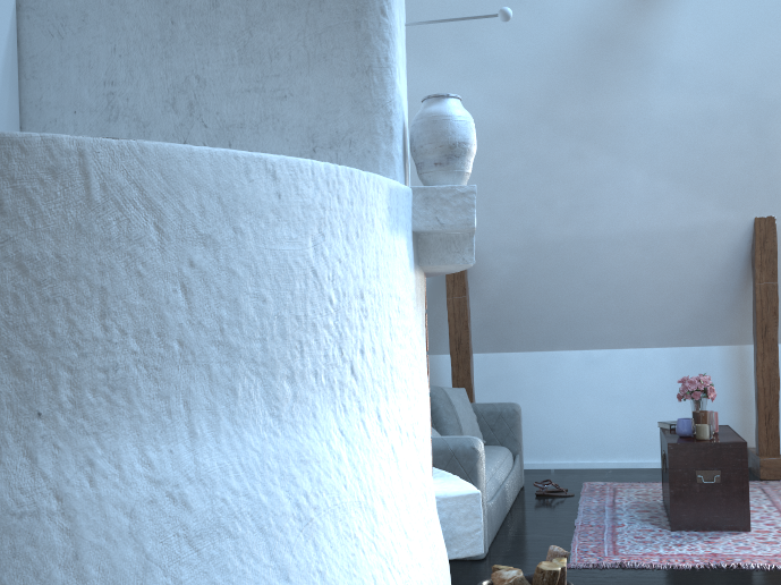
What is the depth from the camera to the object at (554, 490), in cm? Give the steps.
Edge pixels: (535, 495), (573, 495)
Physical span across the line of sight ~ 26.2 cm
Span in pixels = 573 - 535 = 38 px
Focal length ~ 1010 px
Distance = focal length * physical span / span in pixels = 1010 * 26.2 / 38 = 696.4 cm
